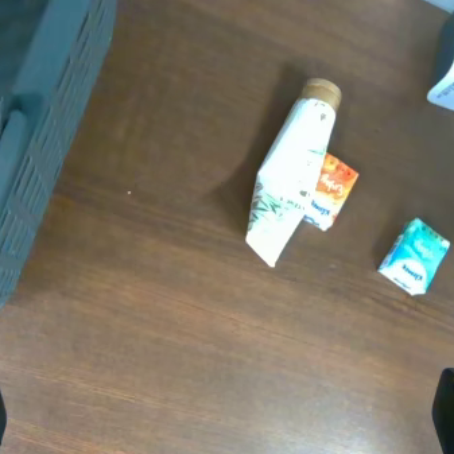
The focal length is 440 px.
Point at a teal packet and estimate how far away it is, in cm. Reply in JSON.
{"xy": [414, 259], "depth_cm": 49.7}
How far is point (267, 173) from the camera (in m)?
0.478
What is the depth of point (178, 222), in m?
0.478
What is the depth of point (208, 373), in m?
0.463
